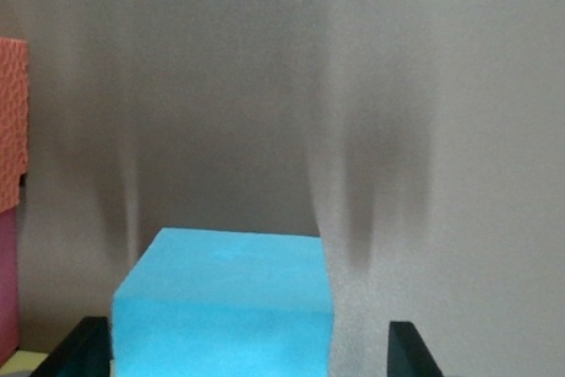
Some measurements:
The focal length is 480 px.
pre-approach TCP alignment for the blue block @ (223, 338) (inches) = left: 0.2 / up: 0.8
